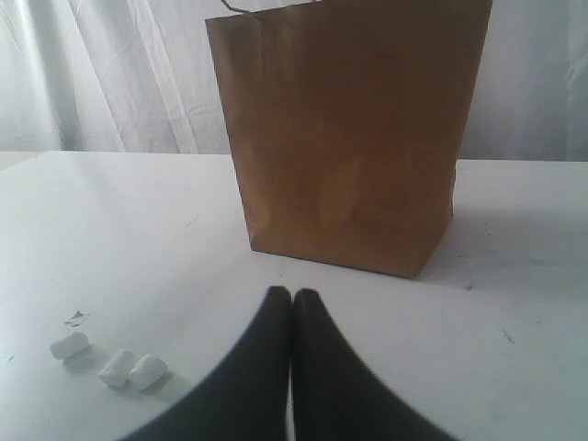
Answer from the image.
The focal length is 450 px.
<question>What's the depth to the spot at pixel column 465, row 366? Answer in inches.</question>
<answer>14.1</answer>
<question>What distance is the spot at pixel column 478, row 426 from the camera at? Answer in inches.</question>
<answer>12.2</answer>
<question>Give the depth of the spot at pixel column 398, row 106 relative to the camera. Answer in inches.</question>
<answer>15.7</answer>
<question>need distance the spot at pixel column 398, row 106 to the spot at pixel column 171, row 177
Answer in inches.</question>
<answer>24.5</answer>
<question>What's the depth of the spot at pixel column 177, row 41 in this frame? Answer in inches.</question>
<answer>39.7</answer>
